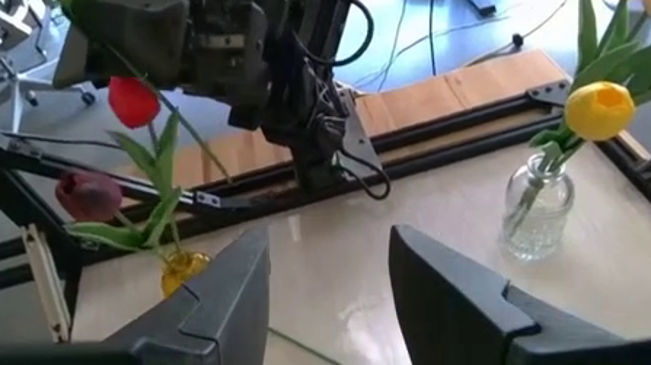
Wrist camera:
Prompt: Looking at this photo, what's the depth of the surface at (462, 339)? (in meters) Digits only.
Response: 0.074

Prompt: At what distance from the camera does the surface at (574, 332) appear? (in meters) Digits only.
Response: 0.064

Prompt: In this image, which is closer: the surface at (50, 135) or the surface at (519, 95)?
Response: surface at (519, 95)

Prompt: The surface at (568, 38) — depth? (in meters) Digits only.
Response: 2.079

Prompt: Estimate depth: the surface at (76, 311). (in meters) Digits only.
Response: 0.601

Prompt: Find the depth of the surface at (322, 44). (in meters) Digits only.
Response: 0.536

